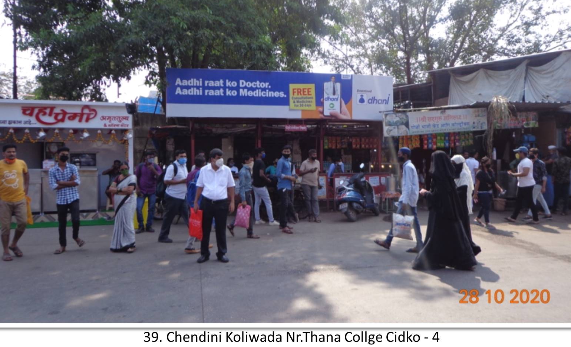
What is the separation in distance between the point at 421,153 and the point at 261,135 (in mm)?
6666

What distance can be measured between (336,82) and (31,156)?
9.12 metres

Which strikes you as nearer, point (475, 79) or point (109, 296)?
point (109, 296)

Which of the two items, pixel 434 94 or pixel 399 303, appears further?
pixel 434 94

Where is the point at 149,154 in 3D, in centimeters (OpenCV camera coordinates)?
(-298, -41, 892)

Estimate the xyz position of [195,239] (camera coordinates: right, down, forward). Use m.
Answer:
(-1.60, 1.18, 7.25)

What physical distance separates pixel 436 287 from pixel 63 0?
12.6 metres

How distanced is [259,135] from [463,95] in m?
8.70

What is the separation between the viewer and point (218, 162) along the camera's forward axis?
20.0 ft

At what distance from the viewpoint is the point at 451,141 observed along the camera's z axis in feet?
39.5

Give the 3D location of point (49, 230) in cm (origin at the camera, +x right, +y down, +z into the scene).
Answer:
(-525, 127, 908)

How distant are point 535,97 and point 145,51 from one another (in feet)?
40.9

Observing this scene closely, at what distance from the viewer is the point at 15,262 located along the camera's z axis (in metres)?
6.36

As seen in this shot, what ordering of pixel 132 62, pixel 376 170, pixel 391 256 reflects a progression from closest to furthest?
pixel 391 256 → pixel 132 62 → pixel 376 170

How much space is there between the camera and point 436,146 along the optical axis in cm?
1226

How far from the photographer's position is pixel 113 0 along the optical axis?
11728mm

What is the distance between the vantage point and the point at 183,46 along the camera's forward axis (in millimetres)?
9931

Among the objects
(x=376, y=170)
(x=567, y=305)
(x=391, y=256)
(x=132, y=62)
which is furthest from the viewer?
(x=376, y=170)

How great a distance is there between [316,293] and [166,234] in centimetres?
388

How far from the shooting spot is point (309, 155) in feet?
32.2

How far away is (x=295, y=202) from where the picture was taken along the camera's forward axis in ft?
36.9

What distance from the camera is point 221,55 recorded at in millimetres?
12959

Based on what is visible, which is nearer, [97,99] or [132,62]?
[132,62]
